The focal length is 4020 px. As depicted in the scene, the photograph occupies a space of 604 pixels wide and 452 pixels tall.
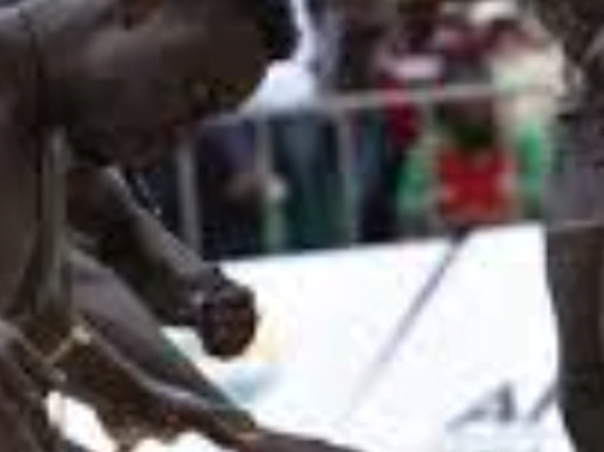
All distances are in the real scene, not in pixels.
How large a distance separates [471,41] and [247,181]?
2.90 ft

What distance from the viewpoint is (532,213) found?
1315 centimetres

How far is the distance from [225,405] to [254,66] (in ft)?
2.16

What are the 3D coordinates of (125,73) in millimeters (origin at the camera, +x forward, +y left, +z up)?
(5108, 224, 194)

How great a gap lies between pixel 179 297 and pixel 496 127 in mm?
7278

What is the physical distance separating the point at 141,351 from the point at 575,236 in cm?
97

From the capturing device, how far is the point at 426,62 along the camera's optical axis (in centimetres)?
1327

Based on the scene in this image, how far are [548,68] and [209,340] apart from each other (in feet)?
24.1

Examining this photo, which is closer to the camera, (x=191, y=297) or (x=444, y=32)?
(x=191, y=297)

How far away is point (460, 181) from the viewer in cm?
1313

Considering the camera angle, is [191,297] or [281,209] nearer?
[191,297]

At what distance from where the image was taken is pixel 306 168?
13326 mm

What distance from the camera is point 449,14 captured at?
13.1 metres

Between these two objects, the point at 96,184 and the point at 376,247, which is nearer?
the point at 96,184

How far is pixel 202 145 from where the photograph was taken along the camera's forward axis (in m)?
13.3

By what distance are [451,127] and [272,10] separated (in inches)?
315

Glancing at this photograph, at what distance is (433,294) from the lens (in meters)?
12.2

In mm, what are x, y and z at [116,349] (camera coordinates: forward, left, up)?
(6003, 277, -184)

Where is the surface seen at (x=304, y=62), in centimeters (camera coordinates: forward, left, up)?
(1344, -1, 55)

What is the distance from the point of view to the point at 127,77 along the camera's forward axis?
5.11 m

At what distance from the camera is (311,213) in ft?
44.0
